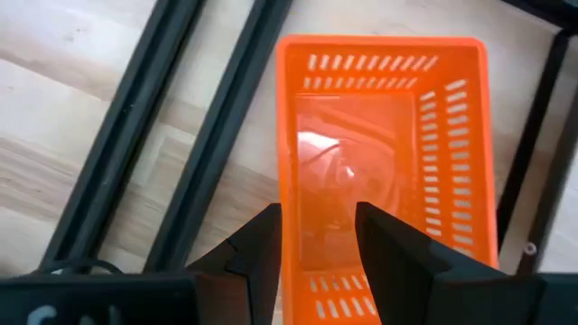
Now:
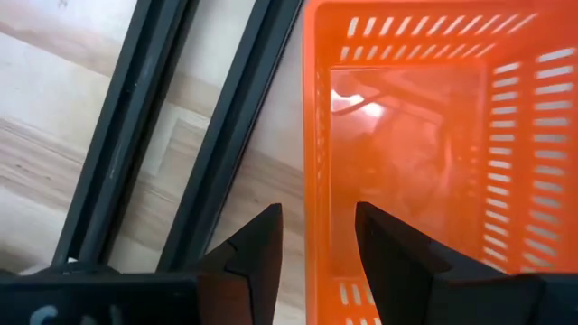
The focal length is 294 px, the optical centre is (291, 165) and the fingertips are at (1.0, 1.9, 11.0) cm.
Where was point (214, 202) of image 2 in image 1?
[199, 209]
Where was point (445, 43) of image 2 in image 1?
[381, 77]
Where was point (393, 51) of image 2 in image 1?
[343, 81]
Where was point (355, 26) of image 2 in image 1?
[314, 61]
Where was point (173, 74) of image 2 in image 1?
[164, 98]
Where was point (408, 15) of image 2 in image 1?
[353, 54]
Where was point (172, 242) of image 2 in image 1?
[157, 247]
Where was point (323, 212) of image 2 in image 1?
[294, 215]
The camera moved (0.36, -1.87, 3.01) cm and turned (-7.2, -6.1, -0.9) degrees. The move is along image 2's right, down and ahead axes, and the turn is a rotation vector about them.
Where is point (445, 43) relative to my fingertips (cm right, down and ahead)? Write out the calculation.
In image 1: (381, 77)
Lens distortion: small
Corrected for the turn = (381, 77) rotated by (7.2, 6.1, 0.9) degrees = (424, 32)
Shift in x = 424 - 445 = -21 px
Pixels from centre = 424 - 291 = 133 px
Depth = (focal length · move right - pixels from centre · move ahead) / shift = (294 · 0.36 - 133 · 3.01) / (-21) = (105.84 - 400.33) / (-21) = -294.49 / (-21) = 14.0 cm
Right of the camera = (x - centre x) · depth / focal length = (445 - 291) · 14.0 / 294 = 7.3 cm
Down from the camera = (y - centre y) · depth / focal length = (43 - 165) · 14.0 / 294 = -5.8 cm
Offset = (right, down, depth) - fingertips = (7.3, -5.8, 14.0) - (1.0, 1.9, 11.0) = (6.3, -7.7, 3.0) cm
Would the fingertips close on that exact spot? no
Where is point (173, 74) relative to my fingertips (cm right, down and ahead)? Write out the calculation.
In image 1: (164, 98)
Lens distortion: small
Corrected for the turn = (164, 98) rotated by (7.2, 6.1, 0.9) degrees = (197, 60)
Shift in x = 197 - 173 = 24 px
Pixels from centre = 197 - 291 = -94 px
Depth = (focal length · move right - pixels from centre · move ahead) / shift = (294 · 0.36 - (-94) · 3.01) / 24 = (105.84 - (-282.94)) / 24 = 388.78 / 24 = 16.2 cm
Right of the camera = (x - centre x) · depth / focal length = (173 - 291) · 16.2 / 294 = -6.5 cm
Down from the camera = (y - centre y) · depth / focal length = (74 - 165) · 16.2 / 294 = -5.0 cm
Offset = (right, down, depth) - fingertips = (-6.5, -5.0, 16.2) - (1.0, 1.9, 11.0) = (-7.5, -6.9, 5.2) cm
Would the fingertips close on that exact spot? no
